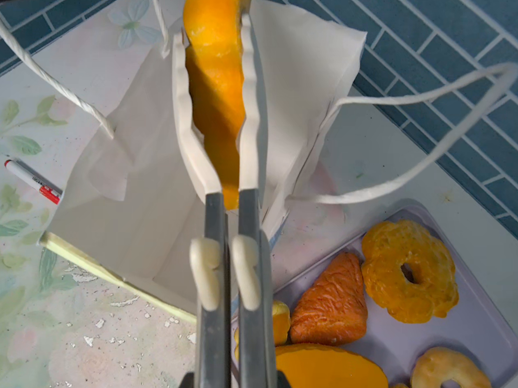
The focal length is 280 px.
Q: If the photo were rotated 90 degrees clockwise, which would be further left: the brownish-red croissant @ 330,302 or the ridged orange-yellow fake bread roll @ 216,76?
A: The brownish-red croissant.
Q: To give the ridged orange-yellow fake bread roll @ 216,76 more sideways clearance from the brownish-red croissant @ 330,302, which way should the ridged orange-yellow fake bread roll @ 216,76 be slid in the image, right or left?
A: Left.
Q: If someone said the ridged orange-yellow fake bread roll @ 216,76 is farther from the camera than the brownish-red croissant @ 330,302, would they be wrong or right?
A: Wrong.
Q: Which edge should a side-to-side scan start from, right or left, if the brownish-red croissant @ 330,302 is meant to come ahead of the ridged orange-yellow fake bread roll @ 216,76?
A: Right.
